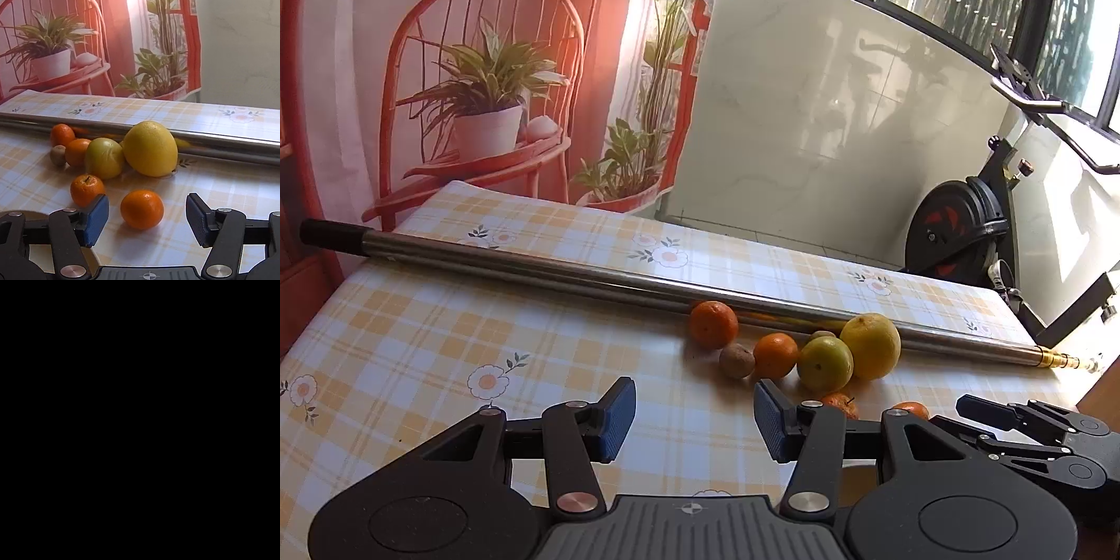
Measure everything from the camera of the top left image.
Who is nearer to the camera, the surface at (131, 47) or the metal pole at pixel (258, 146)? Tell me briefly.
Closer: the metal pole at pixel (258, 146)
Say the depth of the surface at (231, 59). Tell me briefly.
Roughly 118.8 cm from the viewpoint.
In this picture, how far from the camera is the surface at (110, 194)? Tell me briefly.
The surface at (110, 194) sits about 25.6 cm away.
